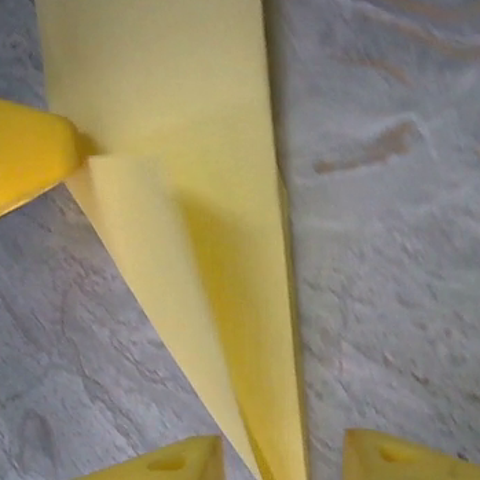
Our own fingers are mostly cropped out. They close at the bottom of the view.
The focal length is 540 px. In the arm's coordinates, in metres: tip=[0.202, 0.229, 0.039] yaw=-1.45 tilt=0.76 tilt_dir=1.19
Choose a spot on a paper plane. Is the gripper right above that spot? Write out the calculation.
Paper plane: pixel (180, 158)
Where the gripper would land: (365, 409)
Error right in the image ≈ -0.052 m
Error up in the image ≈ 0.056 m
Image right, in the arm's axes = (cos(yaw), sin(yaw)) = (cos(-1.45), sin(-1.45)) = (0.121, -0.993)
Image up, in the arm's axes = (-sin(yaw), cos(yaw)) = (0.993, 0.121)
Move = error right × image right + error up × image up = -0.052 × (0.121, -0.993) + 0.056 × (0.993, 0.121) = (0.049, 0.058) m
New position = tip + move = (0.202, 0.229) + (0.049, 0.058) = (0.251, 0.287) m
Distance to move = √(0.049² + 0.058²) = 0.076 m
Lined up (within 0.02 m)? 0.076 ≥ 0.02, so no
